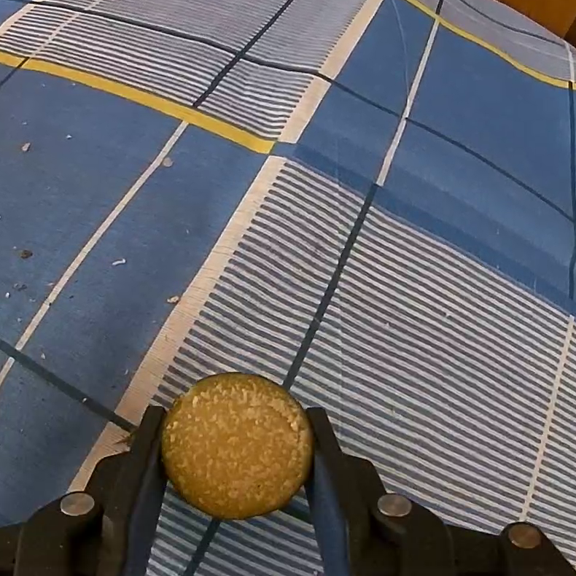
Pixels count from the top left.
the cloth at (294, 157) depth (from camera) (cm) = 16.0
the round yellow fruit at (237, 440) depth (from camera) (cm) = 10.0
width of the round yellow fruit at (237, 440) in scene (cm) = 3.5
